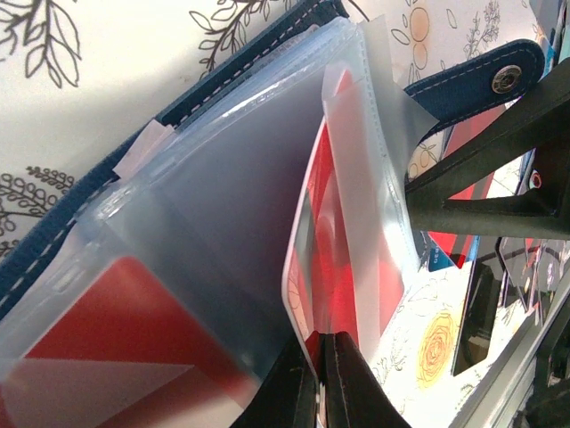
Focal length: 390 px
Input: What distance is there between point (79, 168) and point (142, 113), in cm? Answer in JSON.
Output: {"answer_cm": 1.5}
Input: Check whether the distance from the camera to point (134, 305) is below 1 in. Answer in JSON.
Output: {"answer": false}
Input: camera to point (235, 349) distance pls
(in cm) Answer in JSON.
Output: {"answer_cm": 8.3}
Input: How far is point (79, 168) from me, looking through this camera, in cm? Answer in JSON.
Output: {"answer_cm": 6.7}
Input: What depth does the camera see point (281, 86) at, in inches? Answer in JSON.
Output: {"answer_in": 3.0}
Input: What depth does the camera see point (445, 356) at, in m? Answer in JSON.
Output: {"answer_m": 0.186}
